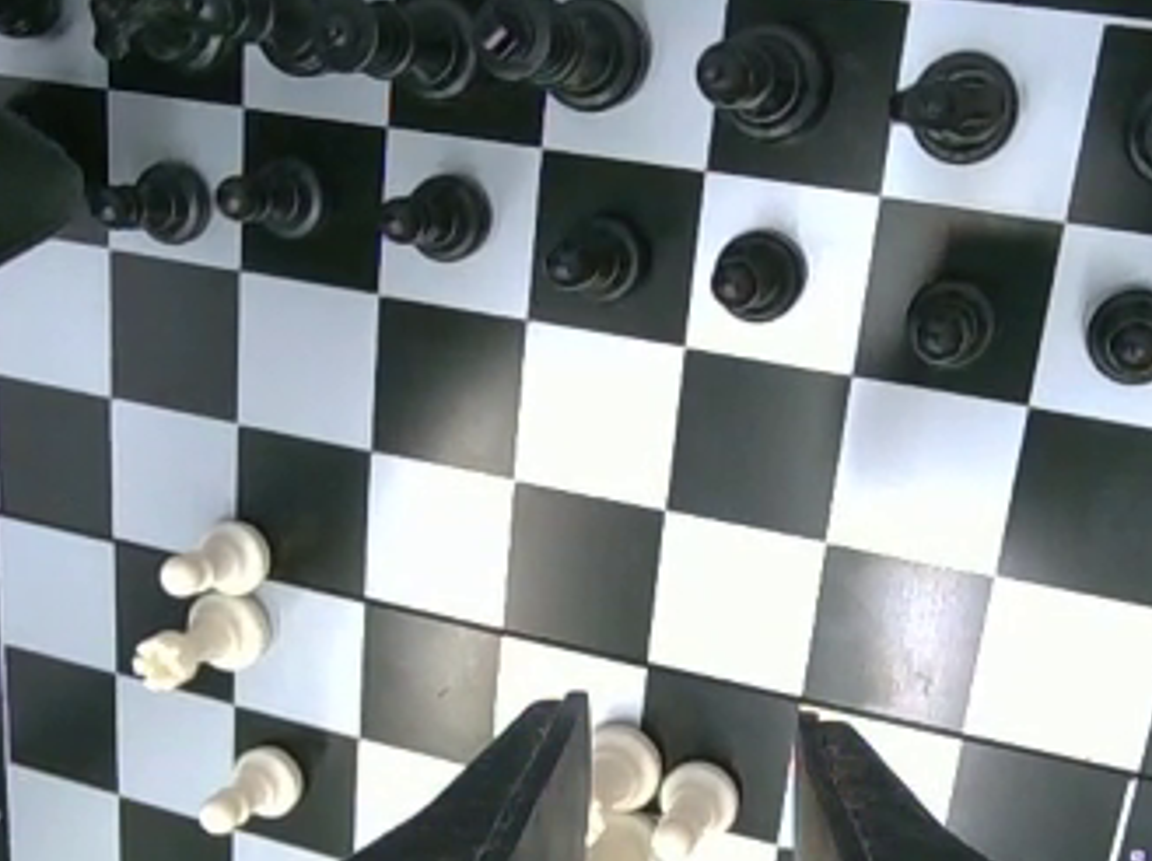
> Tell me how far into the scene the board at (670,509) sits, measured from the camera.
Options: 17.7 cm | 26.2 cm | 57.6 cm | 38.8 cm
26.2 cm
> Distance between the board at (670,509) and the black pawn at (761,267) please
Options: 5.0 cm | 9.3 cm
5.0 cm
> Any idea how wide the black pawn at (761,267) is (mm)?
16 mm
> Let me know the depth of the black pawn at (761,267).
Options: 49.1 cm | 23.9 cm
23.9 cm
